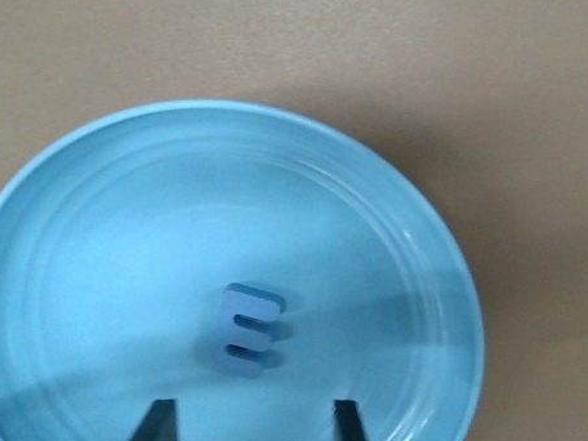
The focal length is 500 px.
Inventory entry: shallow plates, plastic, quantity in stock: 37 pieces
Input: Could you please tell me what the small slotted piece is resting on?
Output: The small slotted piece is resting on the blue plate.
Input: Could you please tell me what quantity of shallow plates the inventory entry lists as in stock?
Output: The inventory entry lists 37 pieces in stock.
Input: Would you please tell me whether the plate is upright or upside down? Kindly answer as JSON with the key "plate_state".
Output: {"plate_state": "upright"}
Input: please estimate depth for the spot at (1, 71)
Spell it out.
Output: Eighteen centimetres.
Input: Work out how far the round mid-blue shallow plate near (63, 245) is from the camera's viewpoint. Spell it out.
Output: Nineteen centimetres.
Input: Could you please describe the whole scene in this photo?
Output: A round, light blue plate with a raised rim rests on a plain tan surface, partly cut off by the edges of the photo. A small blue piece with two slots and three prongs lies on it. Two dark gripper tips show at the bottom edge, and soft shadows fall across the scene.
